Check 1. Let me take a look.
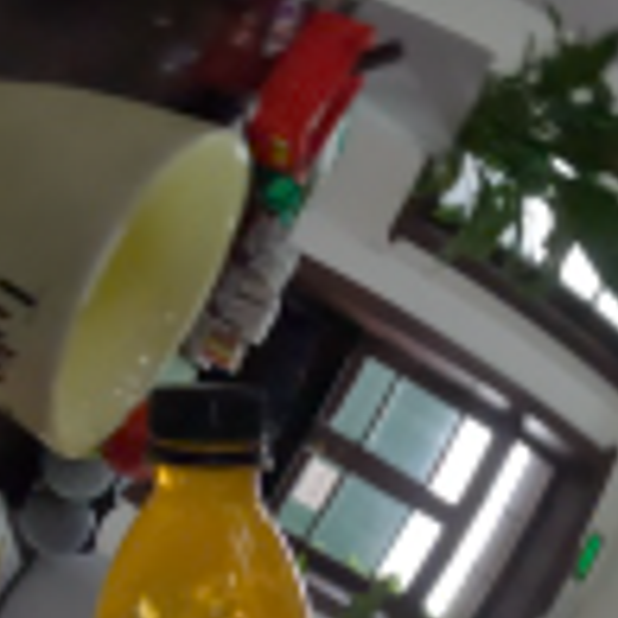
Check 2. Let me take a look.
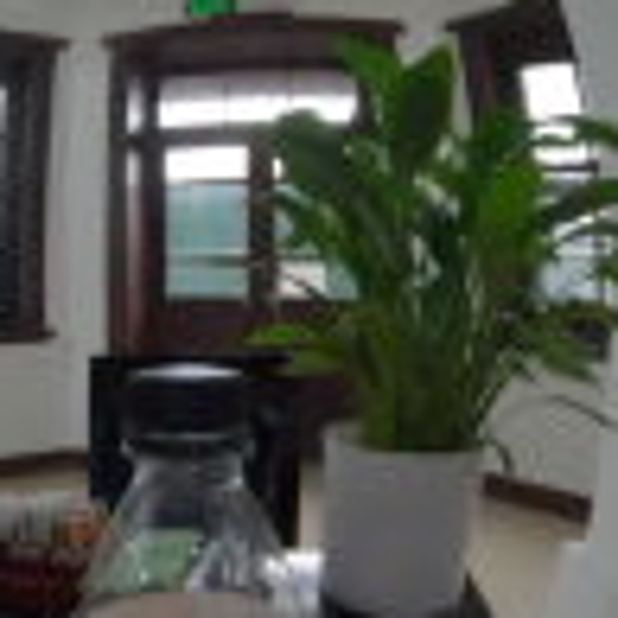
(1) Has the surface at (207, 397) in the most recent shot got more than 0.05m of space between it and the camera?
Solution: yep
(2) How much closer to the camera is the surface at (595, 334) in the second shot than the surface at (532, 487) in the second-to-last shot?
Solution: 1.25m
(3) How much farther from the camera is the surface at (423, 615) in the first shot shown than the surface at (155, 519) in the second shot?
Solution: 3.92m
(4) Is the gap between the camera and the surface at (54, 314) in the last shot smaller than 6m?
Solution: yep
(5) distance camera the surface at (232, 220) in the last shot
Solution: 4.43m
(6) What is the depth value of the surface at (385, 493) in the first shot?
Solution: 4.26m
